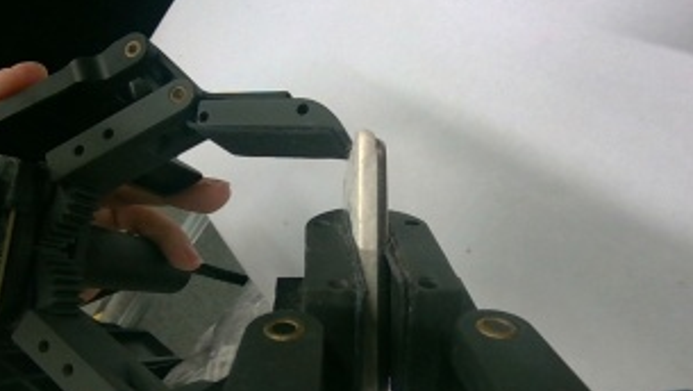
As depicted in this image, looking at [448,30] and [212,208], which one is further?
[448,30]

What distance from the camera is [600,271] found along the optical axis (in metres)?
0.169

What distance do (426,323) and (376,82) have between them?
211mm

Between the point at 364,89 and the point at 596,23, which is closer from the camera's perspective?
the point at 596,23

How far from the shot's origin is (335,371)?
0.076 metres

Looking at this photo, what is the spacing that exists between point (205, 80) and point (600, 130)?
30.2 centimetres

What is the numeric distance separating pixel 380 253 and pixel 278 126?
0.049 metres

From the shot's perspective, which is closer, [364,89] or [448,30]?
[448,30]

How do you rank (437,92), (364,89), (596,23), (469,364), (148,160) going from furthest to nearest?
(364,89)
(437,92)
(596,23)
(148,160)
(469,364)

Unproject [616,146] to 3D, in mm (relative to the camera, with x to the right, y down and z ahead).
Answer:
(96, -17, 181)

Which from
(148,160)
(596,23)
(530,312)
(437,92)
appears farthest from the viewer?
(437,92)

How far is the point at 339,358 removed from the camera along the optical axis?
0.076 metres

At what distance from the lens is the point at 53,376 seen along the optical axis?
121 millimetres

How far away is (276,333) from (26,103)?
0.118 metres

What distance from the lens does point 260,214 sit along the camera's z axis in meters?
0.295

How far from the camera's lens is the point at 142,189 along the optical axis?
177 mm

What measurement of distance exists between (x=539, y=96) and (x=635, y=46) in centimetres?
3.6

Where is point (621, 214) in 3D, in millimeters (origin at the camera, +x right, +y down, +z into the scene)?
(93, 7, 172)

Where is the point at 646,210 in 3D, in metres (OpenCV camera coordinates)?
(0.099, 0.005, 0.167)

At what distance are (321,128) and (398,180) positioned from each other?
4.67 inches

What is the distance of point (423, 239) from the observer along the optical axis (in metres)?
0.094

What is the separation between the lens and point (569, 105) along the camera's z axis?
19.8cm

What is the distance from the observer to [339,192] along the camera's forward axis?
0.853 feet
